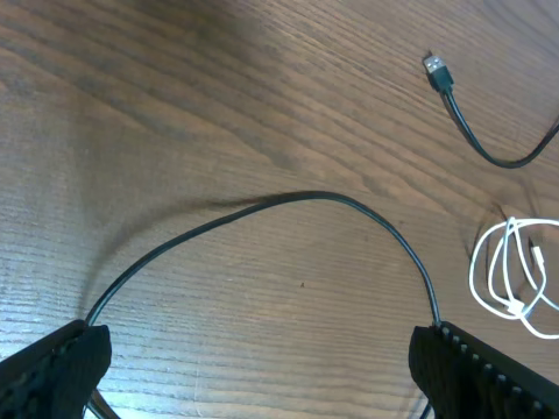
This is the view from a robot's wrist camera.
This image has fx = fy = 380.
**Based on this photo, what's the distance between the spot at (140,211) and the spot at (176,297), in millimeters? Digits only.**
59

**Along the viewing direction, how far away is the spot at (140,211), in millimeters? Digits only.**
227

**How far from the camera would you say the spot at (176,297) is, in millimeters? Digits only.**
238

